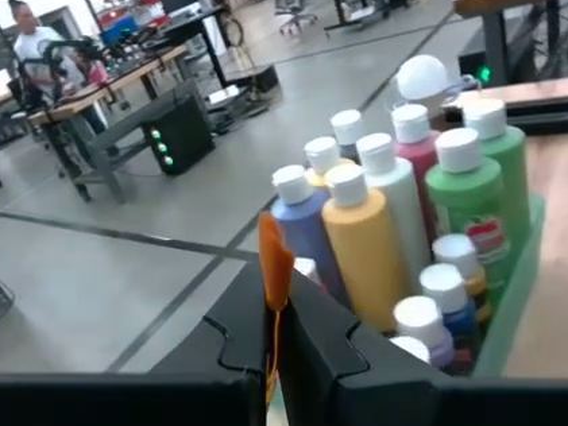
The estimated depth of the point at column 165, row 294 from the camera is 2.12 meters.
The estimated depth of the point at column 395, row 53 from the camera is 4.31 meters.
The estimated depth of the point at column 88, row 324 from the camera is 2.11 meters.
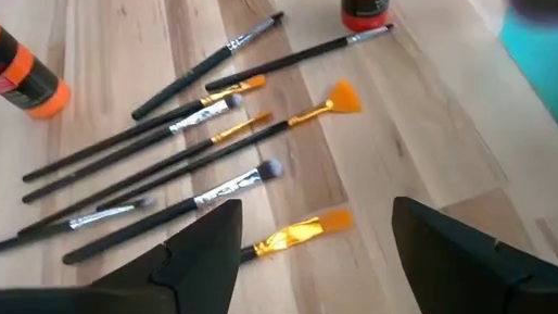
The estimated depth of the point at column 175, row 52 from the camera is 0.27 meters.
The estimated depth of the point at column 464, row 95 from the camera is 0.22 meters.
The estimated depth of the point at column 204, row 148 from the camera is 0.23 meters.
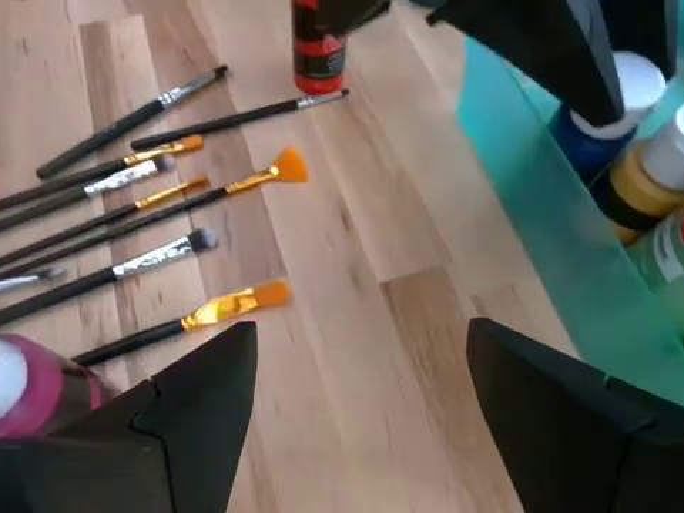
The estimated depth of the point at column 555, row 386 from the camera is 0.07 meters.
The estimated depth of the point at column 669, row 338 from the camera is 0.17 meters.
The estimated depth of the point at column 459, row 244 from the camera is 0.26 meters.
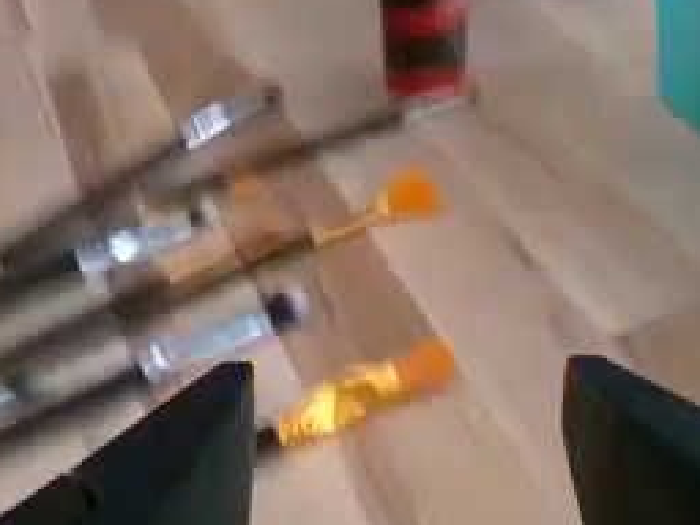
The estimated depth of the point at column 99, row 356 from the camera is 0.27 meters.
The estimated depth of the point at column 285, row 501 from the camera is 0.23 meters.
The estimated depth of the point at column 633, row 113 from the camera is 0.34 meters.
